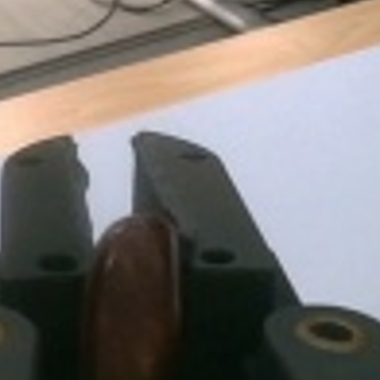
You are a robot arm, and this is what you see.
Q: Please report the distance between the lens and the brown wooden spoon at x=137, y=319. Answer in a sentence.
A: The brown wooden spoon at x=137, y=319 sits 85 mm from the camera.
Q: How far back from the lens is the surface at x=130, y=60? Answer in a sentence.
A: The surface at x=130, y=60 lies at roughly 2022 mm from the camera.
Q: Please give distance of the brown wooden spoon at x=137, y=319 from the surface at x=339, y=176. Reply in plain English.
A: Straight-line distance, the brown wooden spoon at x=137, y=319 to the surface at x=339, y=176: 389 mm.
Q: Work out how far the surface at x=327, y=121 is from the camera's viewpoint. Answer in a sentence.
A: The surface at x=327, y=121 appears at a camera distance of 512 mm.
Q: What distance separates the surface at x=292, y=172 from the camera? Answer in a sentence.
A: From where the picture was taken, the surface at x=292, y=172 is about 470 mm away.
